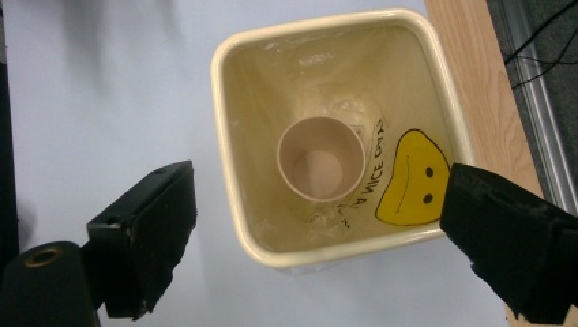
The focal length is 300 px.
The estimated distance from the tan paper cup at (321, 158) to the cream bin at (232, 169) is 16 centimeters.
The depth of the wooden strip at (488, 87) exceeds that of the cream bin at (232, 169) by 19 centimeters.
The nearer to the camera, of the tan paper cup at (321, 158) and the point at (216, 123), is the point at (216, 123).
